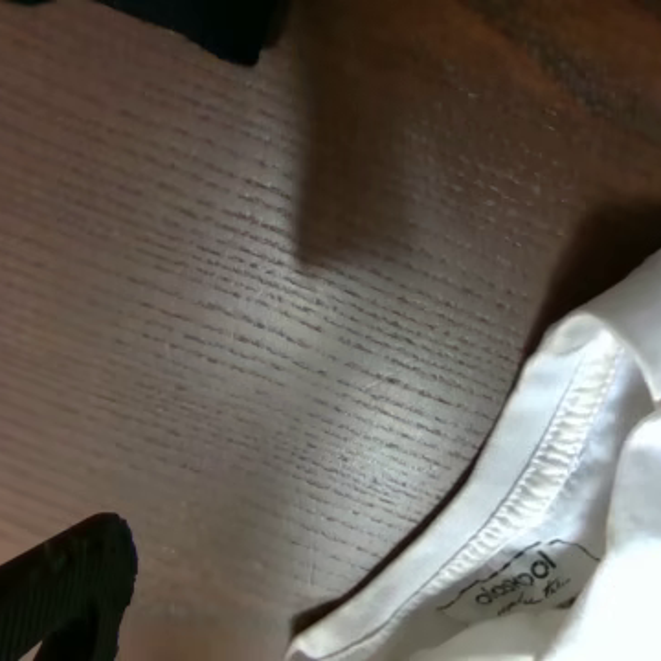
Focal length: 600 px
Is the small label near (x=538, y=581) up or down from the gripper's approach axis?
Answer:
down
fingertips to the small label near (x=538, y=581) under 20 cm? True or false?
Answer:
true
